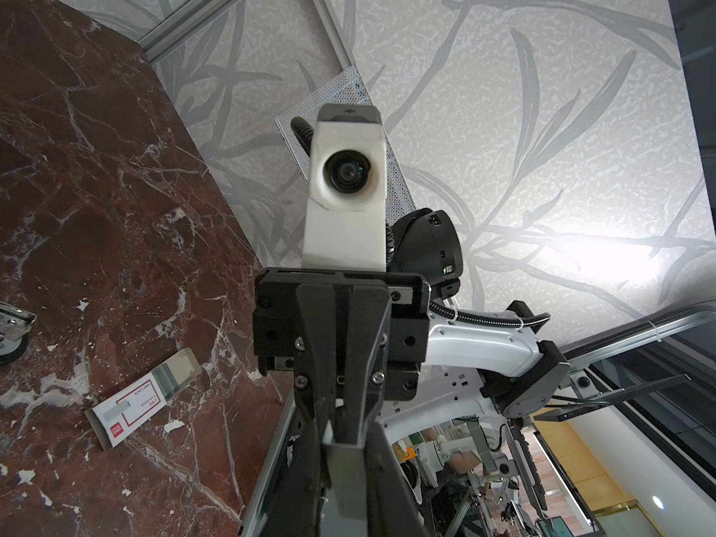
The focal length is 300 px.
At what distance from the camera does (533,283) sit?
0.749m

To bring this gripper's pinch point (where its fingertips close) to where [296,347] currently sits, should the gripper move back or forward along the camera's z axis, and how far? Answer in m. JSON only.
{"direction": "forward", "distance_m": 0.063}

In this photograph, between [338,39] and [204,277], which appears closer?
[204,277]

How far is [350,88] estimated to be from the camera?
0.548 metres

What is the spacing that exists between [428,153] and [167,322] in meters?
0.589

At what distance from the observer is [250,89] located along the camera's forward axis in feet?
2.155

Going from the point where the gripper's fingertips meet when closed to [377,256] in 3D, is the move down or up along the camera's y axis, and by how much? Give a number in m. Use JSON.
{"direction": "up", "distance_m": 0.057}

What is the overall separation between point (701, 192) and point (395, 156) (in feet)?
2.142

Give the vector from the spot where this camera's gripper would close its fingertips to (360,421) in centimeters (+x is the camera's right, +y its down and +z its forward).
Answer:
(0.6, -0.2, 0.8)

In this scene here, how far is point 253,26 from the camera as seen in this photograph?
0.623 m

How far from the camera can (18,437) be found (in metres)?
0.219

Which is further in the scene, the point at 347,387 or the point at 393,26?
the point at 393,26

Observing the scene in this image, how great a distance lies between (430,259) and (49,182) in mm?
409

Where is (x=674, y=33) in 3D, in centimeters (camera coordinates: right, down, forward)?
(60.3, -42.0, 60.1)

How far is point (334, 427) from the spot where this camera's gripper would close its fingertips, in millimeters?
8

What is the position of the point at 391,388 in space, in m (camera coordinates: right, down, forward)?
(0.019, 0.066, 0.177)

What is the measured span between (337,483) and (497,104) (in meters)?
0.743

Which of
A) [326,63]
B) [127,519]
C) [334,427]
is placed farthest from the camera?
[326,63]

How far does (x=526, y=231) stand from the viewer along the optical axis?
2.351 feet

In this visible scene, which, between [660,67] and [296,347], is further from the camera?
[660,67]

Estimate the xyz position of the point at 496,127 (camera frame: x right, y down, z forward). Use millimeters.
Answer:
(296, -284, 662)

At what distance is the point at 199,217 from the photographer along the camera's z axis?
1.799ft

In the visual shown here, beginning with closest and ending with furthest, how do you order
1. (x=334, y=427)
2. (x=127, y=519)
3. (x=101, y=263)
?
(x=334, y=427) < (x=127, y=519) < (x=101, y=263)

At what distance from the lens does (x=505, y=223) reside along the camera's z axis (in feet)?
2.342

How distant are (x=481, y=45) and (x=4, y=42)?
2.438 ft

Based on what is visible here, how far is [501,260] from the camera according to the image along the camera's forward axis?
2.421ft

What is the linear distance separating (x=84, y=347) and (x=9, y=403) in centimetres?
6.9
